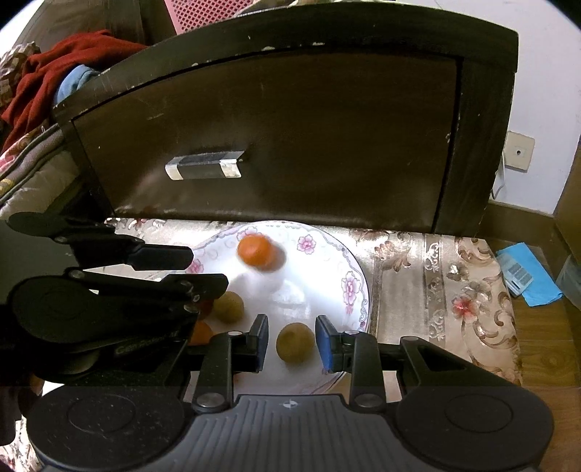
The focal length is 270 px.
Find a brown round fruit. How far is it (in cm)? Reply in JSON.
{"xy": [295, 342], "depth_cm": 17.3}
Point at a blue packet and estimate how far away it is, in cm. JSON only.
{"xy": [523, 272], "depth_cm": 49.4}
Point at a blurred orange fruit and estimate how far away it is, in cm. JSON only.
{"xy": [259, 251], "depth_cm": 23.7}
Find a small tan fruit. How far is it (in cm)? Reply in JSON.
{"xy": [228, 307], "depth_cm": 20.8}
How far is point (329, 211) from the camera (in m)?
0.260
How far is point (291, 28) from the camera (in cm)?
14.2
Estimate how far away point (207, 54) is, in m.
0.169
